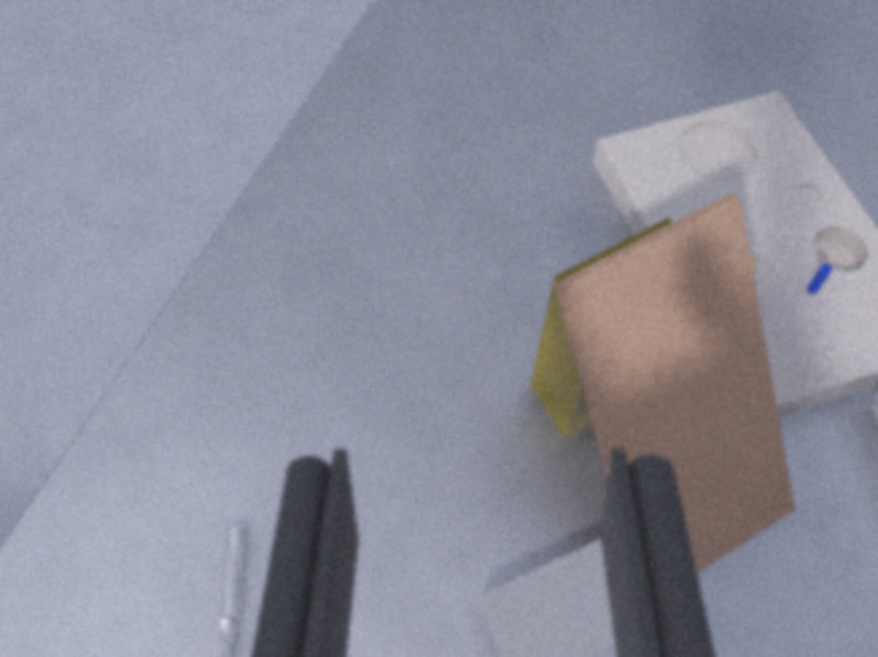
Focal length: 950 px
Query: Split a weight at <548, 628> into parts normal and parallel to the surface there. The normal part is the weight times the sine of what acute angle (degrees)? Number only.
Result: 90
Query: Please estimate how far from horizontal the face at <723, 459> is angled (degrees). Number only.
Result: 54
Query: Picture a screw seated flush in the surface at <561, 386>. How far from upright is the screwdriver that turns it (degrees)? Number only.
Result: 90
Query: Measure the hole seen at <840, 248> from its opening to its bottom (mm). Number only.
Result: 15
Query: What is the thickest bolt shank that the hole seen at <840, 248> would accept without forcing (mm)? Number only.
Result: 27
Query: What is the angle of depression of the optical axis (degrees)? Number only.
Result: 62
